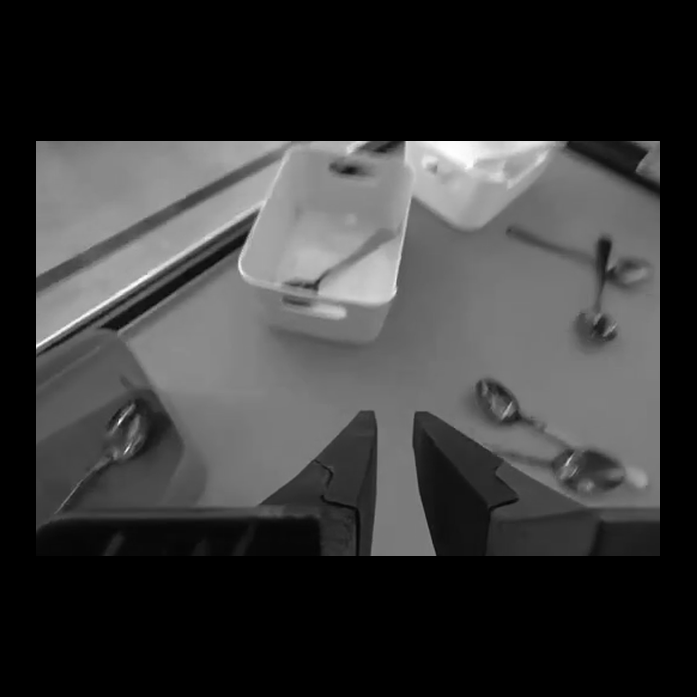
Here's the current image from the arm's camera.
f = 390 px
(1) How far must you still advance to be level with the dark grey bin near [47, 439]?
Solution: Approx. 189 millimetres.
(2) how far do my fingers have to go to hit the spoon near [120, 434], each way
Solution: 212 millimetres left, 113 millimetres down and 183 millimetres forward in the gripper frame.
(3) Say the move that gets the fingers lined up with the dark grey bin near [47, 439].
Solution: It needs 281 millimetres left and 121 millimetres down.
